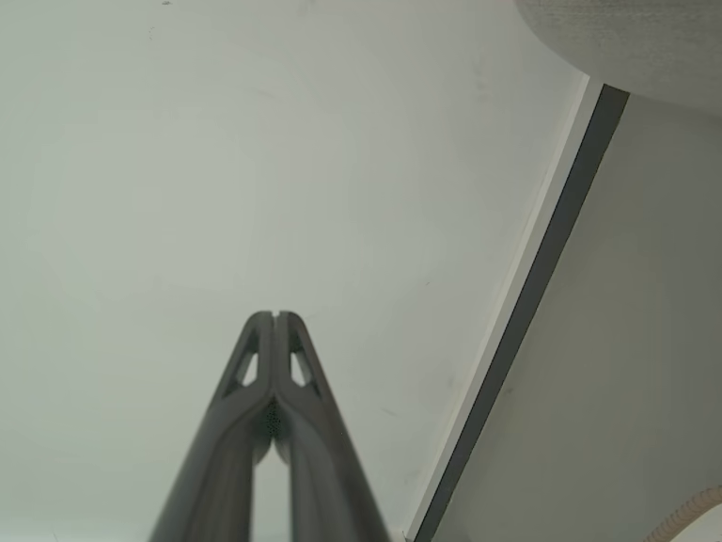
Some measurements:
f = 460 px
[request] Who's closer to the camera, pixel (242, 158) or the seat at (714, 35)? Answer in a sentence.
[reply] Comparing how far pixel (242, 158) and the seat at (714, 35) are from the camera, the nearer is the seat at (714, 35).
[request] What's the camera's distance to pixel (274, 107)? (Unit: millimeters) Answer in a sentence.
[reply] The range from the camera to pixel (274, 107) is 565 mm.
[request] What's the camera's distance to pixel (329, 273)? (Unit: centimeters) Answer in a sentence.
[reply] Pixel (329, 273) sits 68 cm from the camera.
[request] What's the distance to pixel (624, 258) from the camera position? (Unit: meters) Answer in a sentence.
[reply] The z-distance from the camera to pixel (624, 258) is 0.65 m.
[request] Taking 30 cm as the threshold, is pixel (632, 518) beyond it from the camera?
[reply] Yes.
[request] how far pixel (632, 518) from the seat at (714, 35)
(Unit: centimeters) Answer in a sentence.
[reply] Pixel (632, 518) and the seat at (714, 35) are 57 cm apart.
